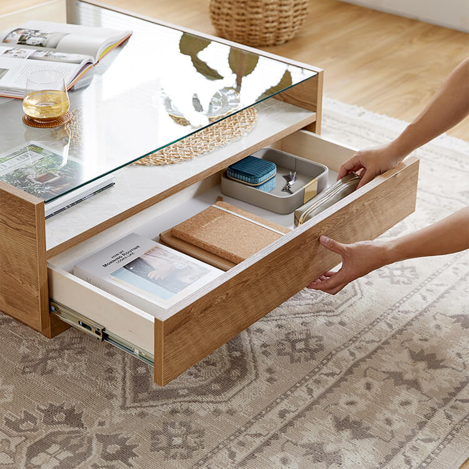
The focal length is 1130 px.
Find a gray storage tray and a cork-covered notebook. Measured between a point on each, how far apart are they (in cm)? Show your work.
Gray storage tray: at (276, 194), depth ≈ 235.1 cm
Cork-covered notebook: at (228, 232), depth ≈ 218.4 cm
Difference in the image plane ≈ 12.7 cm
Depth difference = 235.1 − 218.4 = 16.7 cm
Straight-line distance = √(difference in the image plane² + depth difference²) = √(12.7² + 16.7²) = 21.0 cm
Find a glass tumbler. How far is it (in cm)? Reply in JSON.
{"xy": [45, 95], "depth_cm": 216.4}
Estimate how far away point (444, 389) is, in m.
2.04
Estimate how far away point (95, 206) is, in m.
2.11
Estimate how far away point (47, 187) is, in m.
1.97
